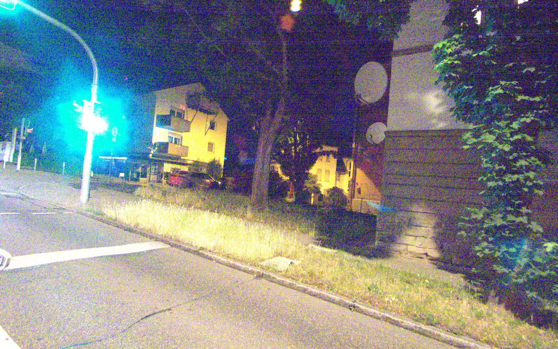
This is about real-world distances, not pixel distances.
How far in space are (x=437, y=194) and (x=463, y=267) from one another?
1624 millimetres

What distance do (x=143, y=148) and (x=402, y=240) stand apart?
2907 cm

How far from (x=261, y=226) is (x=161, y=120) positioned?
25.2 metres

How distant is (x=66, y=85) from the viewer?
79.7 feet

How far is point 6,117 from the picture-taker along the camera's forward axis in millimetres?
20660

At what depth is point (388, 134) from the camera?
729 cm

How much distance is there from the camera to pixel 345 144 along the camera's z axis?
1891 inches

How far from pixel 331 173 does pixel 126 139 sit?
2703 centimetres

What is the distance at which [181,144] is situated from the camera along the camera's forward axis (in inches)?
1277

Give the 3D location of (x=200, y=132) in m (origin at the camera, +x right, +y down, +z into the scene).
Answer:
(-9.61, -5.75, 34.52)

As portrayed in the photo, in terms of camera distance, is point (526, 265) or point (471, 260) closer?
point (526, 265)

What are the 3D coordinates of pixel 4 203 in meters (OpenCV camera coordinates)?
(-7.68, 0.57, 8.00)

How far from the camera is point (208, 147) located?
118 feet

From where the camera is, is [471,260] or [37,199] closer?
[471,260]

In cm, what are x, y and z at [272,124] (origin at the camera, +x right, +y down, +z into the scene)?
(-33, -230, 1178)

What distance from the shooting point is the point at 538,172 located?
11.9 ft

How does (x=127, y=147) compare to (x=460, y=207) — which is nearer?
(x=460, y=207)

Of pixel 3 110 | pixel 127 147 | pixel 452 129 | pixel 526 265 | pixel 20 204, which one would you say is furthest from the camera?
pixel 127 147

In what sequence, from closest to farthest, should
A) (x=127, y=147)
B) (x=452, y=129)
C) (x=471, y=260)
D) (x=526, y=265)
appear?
(x=526, y=265) < (x=471, y=260) < (x=452, y=129) < (x=127, y=147)

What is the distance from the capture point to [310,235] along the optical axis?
8166 millimetres

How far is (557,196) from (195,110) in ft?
108

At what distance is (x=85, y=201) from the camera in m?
9.25

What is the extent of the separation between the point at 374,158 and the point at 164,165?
1023 inches
